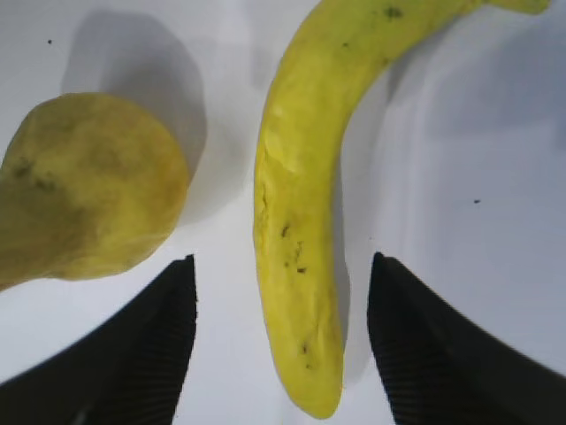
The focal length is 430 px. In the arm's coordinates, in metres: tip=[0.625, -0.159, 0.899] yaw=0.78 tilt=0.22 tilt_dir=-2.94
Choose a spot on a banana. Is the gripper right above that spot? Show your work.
Banana: pixel (297, 239)
Spot straight below the gripper: (298, 233)
Error right in the image ≈ 0.000 m
Error up in the image ≈ -0.003 m
Image right, in the arm's axes = (cos(yaw), sin(yaw)) = (cos(0.78), sin(0.78)) = (0.711, 0.703)
Image up, in the arm's axes = (-sin(yaw), cos(yaw)) = (-0.703, 0.711)
Move = error right * image right + error up * image up = 0.000 * (0.711, 0.703) + (-0.003) * (-0.703, 0.711) = (0.002, -0.002) m
New position = tip + move = (0.625, -0.159) + (0.002, -0.002) = (0.627, -0.161) m
Distance to move = sqrt(0.002^2 + (-0.002)^2) = 0.003 m
Lined up (within 0.02 m)? 0.003 < 0.02, so yes
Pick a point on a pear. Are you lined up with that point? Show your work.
Pear: pixel (87, 203)
Spot straight below the gripper: (298, 233)
Error right in the image ≈ -0.067 m
Error up in the image ≈ 0.015 m
Image right, in the arm's axes = (cos(yaw), sin(yaw)) = (cos(0.78), sin(0.78)) = (0.711, 0.703)
Image up, in the arm's axes = (-sin(yaw), cos(yaw)) = (-0.703, 0.711)
Move = error right * image right + error up * image up = -0.067 * (0.711, 0.703) + 0.015 * (-0.703, 0.711) = (-0.058, -0.036) m
New position = tip + move = (0.625, -0.159) + (-0.058, -0.036) = (0.567, -0.195) m
Distance to move = sqrt((-0.058)^2 + (-0.036)^2) = 0.068 m
Lined up (within 0.02 m)? 0.068 >= 0.02, so no
